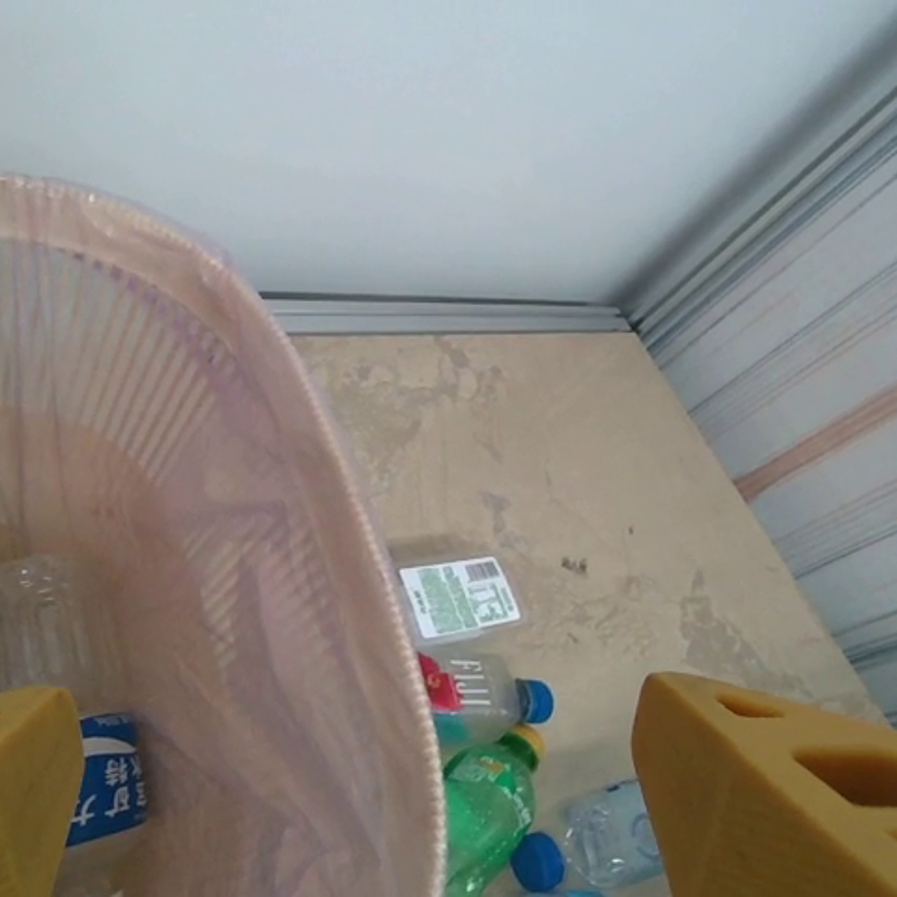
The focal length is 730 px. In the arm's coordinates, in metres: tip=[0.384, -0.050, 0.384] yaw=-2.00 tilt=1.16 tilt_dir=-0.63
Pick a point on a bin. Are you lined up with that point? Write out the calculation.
Bin: pixel (8, 365)
Spot straight below the gripper: below the image
Gap right in the image ≈ -0.073 m
Gap up in the image ≈ 0.152 m
Image right, in the arm's axes = (cos(yaw), sin(yaw)) = (cos(-2.00), sin(-2.00)) = (-0.416, -0.909)
Image up, in the arm's axes = (-sin(yaw), cos(yaw)) = (0.909, -0.416)
Move = gap right * image right + gap up * image up = -0.073 * (-0.416, -0.909) + 0.152 * (0.909, -0.416) = (0.169, 0.003) m
Goal = tip + move = (0.384, -0.050) + (0.169, 0.003) = (0.553, -0.047) m
Distance to move = sqrt(0.169^2 + 0.003^2) = 0.169 m
Lined up (within 0.02 m)? 0.169 >= 0.02, so no
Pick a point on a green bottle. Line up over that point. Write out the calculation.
Green bottle: pixel (490, 776)
Spot straight below the gripper: below the image
Gap right in the image ≈ 0.245 m
Gap up in the image ≈ 0.086 m
Image right, in the arm's axes = (cos(yaw), sin(yaw)) = (cos(-2.00), sin(-2.00)) = (-0.416, -0.909)
Image up, in the arm's axes = (-sin(yaw), cos(yaw)) = (0.909, -0.416)
Move = gap right * image right + gap up * image up = 0.245 * (-0.416, -0.909) + 0.086 * (0.909, -0.416) = (-0.024, -0.258) m
Goal = tip + move = (0.384, -0.050) + (-0.024, -0.258) = (0.360, -0.308) m
Distance to move = sqrt((-0.024)^2 + (-0.258)^2) = 0.259 m
Lined up to begin with (within 0.02 m)? 0.259 >= 0.02, so no
